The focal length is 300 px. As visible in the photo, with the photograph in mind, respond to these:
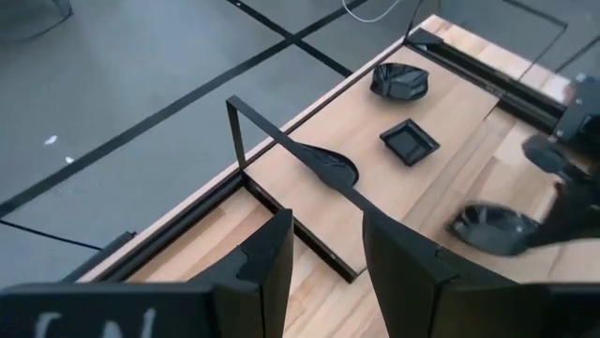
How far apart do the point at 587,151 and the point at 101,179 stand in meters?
1.626

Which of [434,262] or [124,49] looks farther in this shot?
[124,49]

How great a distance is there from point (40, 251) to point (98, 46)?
1.291m

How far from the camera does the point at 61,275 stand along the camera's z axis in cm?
113.6

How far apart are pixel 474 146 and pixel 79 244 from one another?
140.3cm

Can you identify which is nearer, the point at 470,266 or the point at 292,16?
the point at 470,266

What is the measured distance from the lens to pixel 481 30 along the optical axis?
215.0 centimetres

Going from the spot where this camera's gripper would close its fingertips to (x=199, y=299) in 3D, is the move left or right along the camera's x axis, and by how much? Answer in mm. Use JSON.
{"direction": "left", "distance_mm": 22}

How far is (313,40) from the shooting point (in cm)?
201.8

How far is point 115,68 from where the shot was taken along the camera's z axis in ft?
5.753

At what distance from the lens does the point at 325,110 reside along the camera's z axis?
47.2cm

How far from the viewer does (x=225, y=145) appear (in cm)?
149.8

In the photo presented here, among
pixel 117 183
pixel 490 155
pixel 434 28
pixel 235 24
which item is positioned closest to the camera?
pixel 490 155

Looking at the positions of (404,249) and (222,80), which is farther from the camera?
(222,80)

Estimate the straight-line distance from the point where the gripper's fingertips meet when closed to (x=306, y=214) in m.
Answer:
0.271

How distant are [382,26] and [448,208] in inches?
81.51

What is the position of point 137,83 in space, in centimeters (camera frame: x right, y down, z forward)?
(-93.0, -50.2, 169.8)

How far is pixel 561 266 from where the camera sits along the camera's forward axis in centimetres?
40.7

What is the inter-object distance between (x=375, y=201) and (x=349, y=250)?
3.00 inches

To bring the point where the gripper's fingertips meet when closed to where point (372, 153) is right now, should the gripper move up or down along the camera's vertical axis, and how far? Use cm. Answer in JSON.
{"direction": "up", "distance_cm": 4.6}

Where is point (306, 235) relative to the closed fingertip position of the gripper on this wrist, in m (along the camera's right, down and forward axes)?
(-0.005, 0.066, 0.299)

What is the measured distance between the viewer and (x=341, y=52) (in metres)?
1.976

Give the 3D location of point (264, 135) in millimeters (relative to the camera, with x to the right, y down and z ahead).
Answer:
(-187, -182, 1515)

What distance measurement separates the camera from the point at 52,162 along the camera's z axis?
54.76 inches

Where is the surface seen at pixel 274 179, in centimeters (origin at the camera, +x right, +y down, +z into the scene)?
(-3.7, 1.0, 40.3)

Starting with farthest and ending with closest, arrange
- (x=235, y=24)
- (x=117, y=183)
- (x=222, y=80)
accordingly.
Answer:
1. (x=235, y=24)
2. (x=222, y=80)
3. (x=117, y=183)

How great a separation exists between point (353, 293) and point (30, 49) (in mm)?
2369
